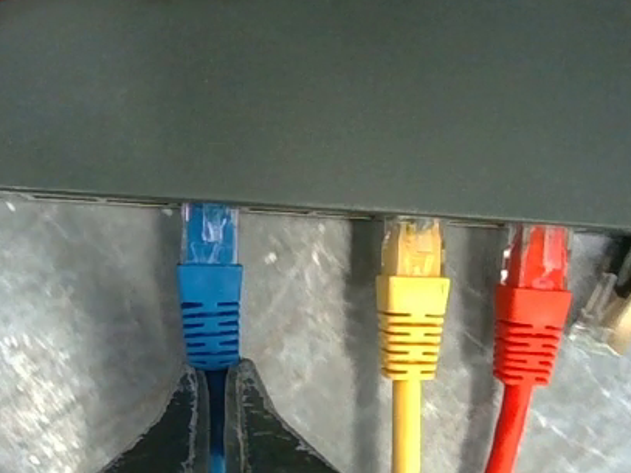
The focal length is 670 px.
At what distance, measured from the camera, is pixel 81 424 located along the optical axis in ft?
0.467

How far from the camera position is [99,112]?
12.2 cm

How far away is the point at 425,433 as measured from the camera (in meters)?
0.160

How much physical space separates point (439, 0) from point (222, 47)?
0.140ft

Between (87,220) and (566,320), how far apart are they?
0.115 m

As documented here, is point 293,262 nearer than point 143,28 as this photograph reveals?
No

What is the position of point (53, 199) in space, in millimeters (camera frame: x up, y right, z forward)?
(7, -52, 128)

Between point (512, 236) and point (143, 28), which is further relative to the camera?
point (512, 236)

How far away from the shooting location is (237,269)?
133 mm

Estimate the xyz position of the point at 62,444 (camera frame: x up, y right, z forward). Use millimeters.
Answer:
(-46, -56, 141)

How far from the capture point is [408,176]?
0.135 m

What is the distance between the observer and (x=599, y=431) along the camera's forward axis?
0.170m

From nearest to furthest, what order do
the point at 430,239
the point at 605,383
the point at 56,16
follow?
1. the point at 56,16
2. the point at 430,239
3. the point at 605,383

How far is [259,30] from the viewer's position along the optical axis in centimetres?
12.9

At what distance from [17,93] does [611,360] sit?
0.483ft

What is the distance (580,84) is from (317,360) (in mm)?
79

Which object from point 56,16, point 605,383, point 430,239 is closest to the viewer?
point 56,16

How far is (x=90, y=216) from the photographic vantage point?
0.473ft

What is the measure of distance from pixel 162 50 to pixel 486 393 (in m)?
0.107

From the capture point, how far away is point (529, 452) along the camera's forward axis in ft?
0.544

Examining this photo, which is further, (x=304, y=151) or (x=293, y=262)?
(x=293, y=262)

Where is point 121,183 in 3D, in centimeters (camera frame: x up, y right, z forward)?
(1.0, -3.6, 12.3)
